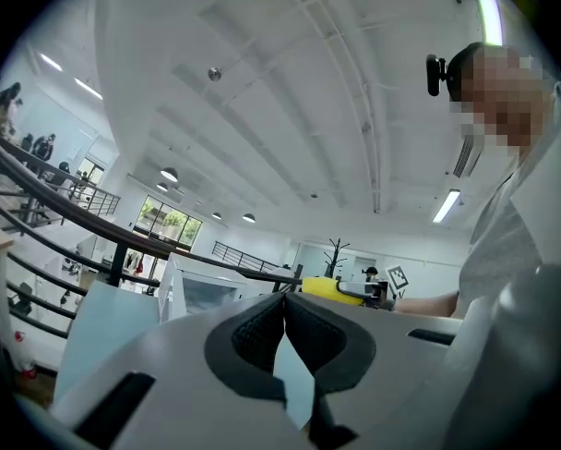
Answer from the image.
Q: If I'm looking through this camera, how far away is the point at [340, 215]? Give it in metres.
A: 4.54
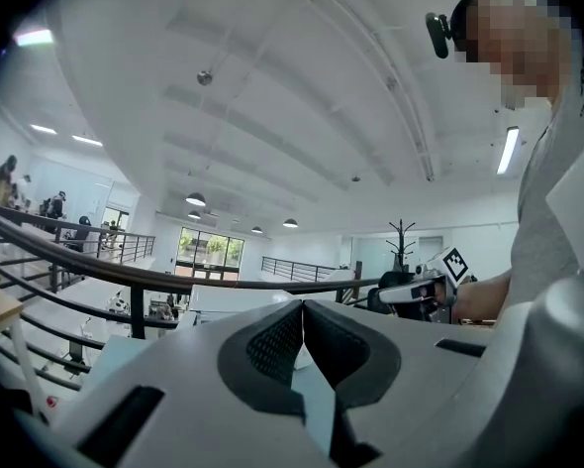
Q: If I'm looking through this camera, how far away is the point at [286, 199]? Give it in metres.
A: 5.69
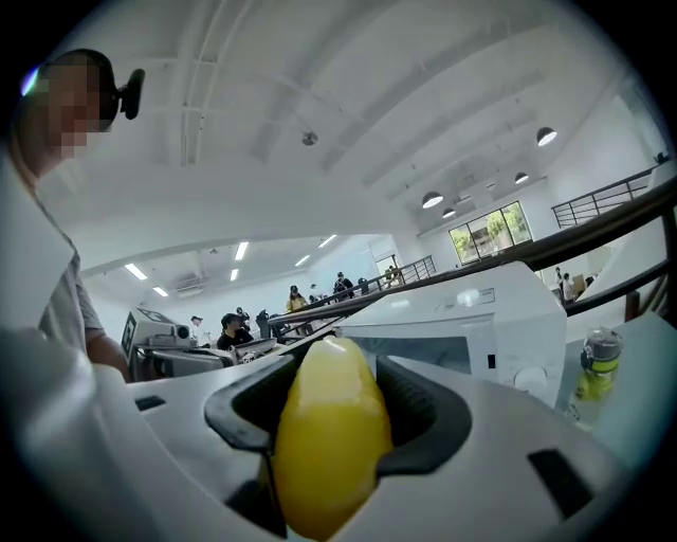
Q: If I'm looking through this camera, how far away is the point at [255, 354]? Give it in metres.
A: 1.05
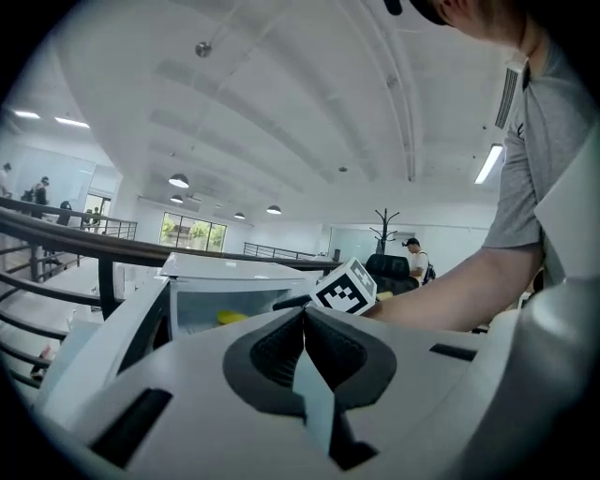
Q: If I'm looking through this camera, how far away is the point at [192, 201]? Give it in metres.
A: 4.98
